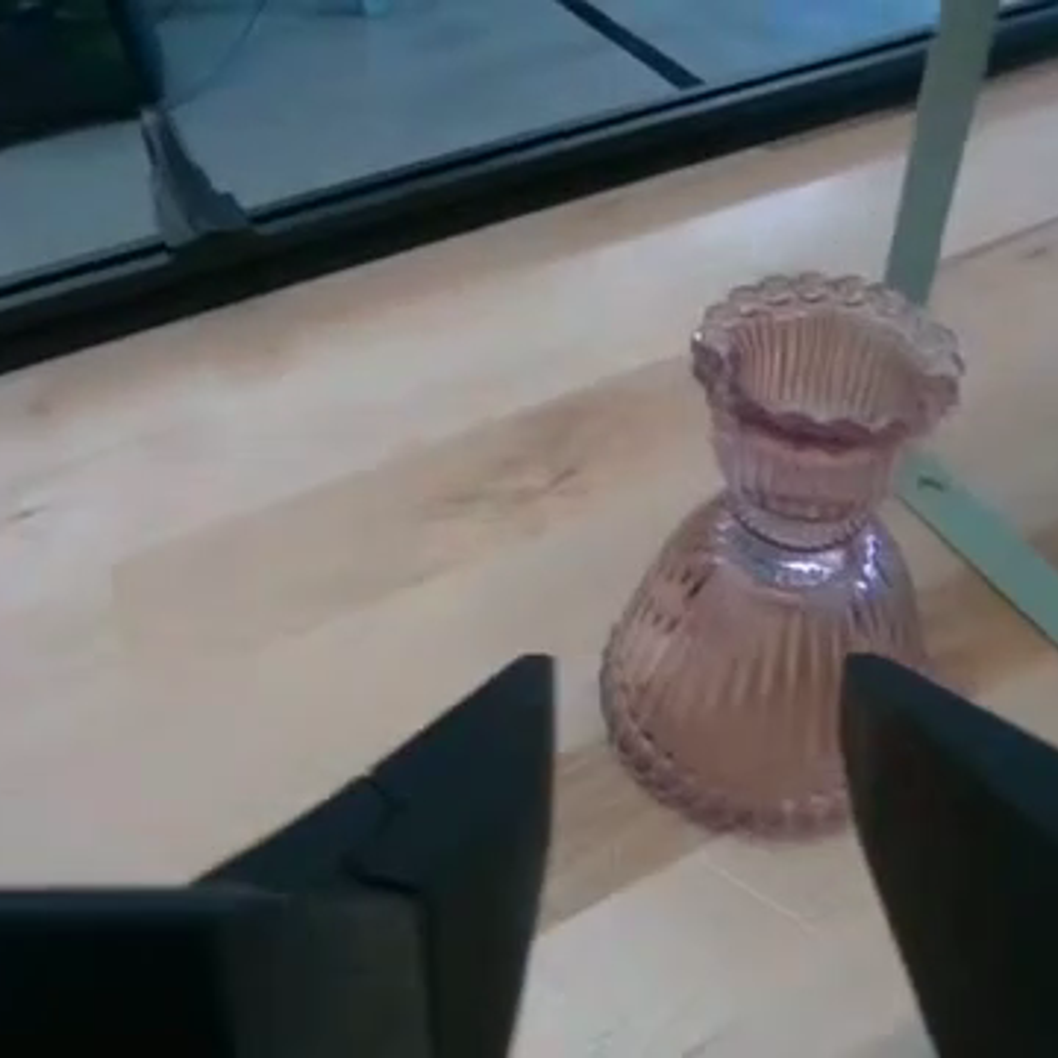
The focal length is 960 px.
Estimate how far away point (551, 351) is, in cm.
29.6
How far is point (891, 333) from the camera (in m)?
0.150
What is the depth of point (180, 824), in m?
0.191
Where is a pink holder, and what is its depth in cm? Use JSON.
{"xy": [780, 574], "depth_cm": 17.0}
